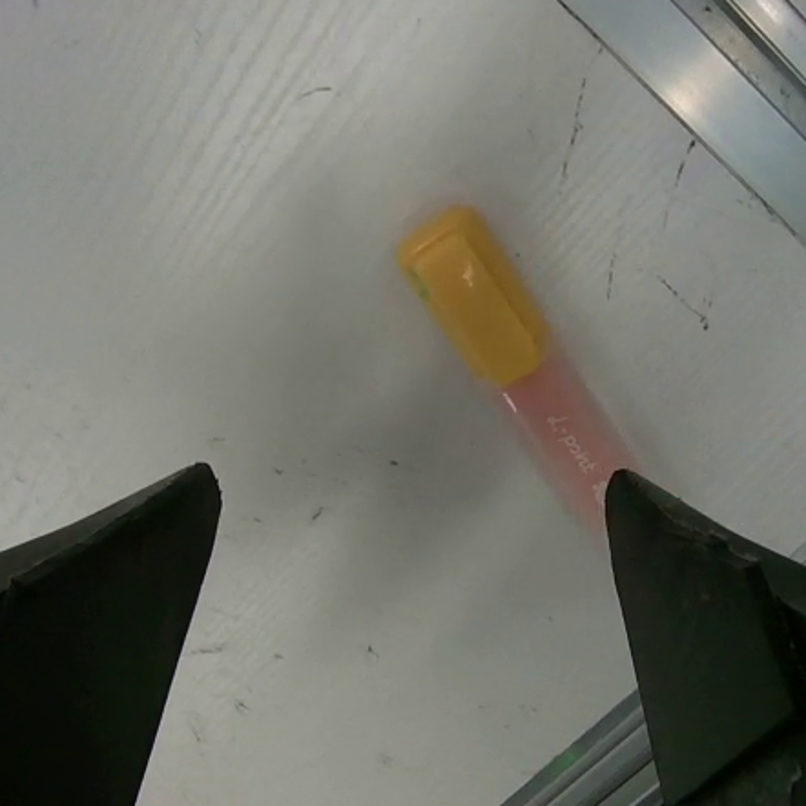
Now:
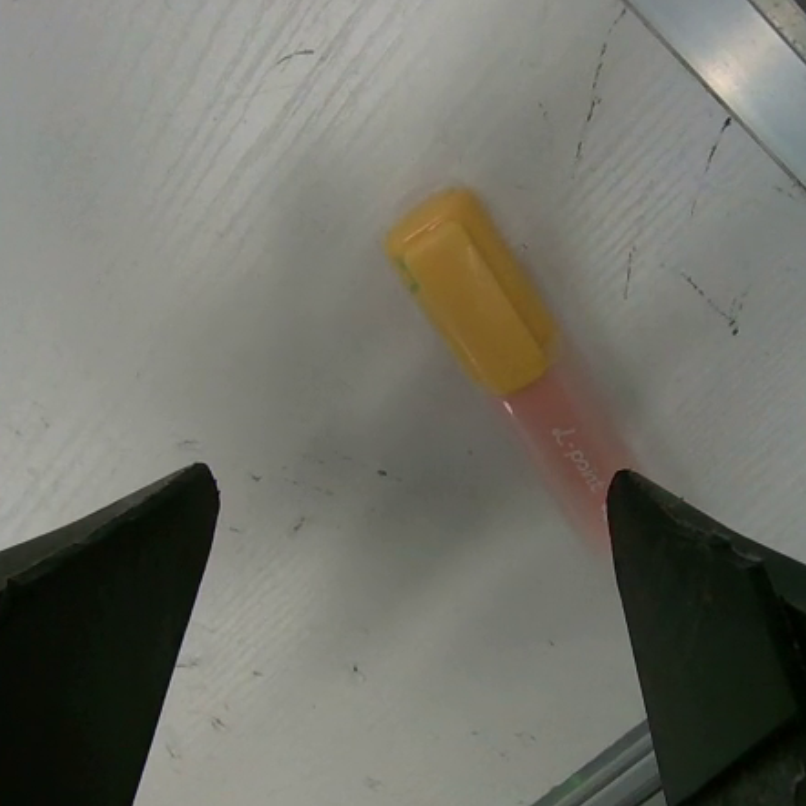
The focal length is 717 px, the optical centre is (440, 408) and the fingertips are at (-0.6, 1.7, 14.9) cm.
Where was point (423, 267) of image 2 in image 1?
[432, 275]
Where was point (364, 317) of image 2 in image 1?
[377, 321]
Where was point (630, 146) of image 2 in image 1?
[608, 166]
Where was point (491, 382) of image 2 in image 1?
[493, 376]
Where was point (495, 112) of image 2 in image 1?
[491, 138]
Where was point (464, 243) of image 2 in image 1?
[467, 253]
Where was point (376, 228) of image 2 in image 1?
[388, 242]
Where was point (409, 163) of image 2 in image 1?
[416, 183]
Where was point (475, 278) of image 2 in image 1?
[478, 284]
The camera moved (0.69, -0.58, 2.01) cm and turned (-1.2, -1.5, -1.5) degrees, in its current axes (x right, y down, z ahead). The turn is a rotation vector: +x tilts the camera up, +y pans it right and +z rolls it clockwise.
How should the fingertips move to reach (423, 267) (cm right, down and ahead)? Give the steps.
In image 1: (432, 275)
Lens distortion: small
With the camera's turn undone = (432, 275) rotated by (1.2, 1.5, 1.5) degrees = (454, 259)
Shift in x = 454 − 423 = 31 px
Pixels from centre = 454 − 440 = 14 px
Depth = (focal length × move right − pixels from centre × move ahead) / shift = (717 × 0.69 − 14 × 2.01) / 31 = (494.73 − 28.14) / 31 = 466.59 / 31 = 15.1 cm
Right of the camera = (x − centre x) × depth / focal length = (423 − 440) × 15.1 / 717 = -0.4 cm
Down from the camera = (y − centre y) × depth / focal length = (267 − 408) × 15.1 / 717 = -3.0 cm
From the fingertips = (right, down, depth) − fingertips = (-0.4, -3.0, 15.1) − (-0.6, 1.7, 14.9) = (0.2, -4.7, 0.2) cm
Between the fingers? no
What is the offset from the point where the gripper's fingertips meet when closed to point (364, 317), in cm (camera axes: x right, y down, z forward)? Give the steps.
In image 1: (377, 321)
Lens distortion: small
With the camera's turn undone = (377, 321) rotated by (1.2, 1.5, 1.5) degrees = (398, 305)
Shift in x = 398 − 364 = 34 px
Pixels from centre = 398 − 440 = -42 px
Depth = (focal length × move right − pixels from centre × move ahead) / shift = (717 × 0.69 − (-42) × 2.01) / 34 = (494.73 − (-84.42)) / 34 = 579.15 / 34 = 17.0 cm
Right of the camera = (x − centre x) × depth / focal length = (364 − 440) × 17.0 / 717 = -1.8 cm
Down from the camera = (y − centre y) × depth / focal length = (317 − 408) × 17.0 / 717 = -2.2 cm
From the fingertips = (right, down, depth) − fingertips = (-1.8, -2.2, 17.0) − (-0.6, 1.7, 14.9) = (-1.2, -3.9, 2.1) cm
Between the fingers? no
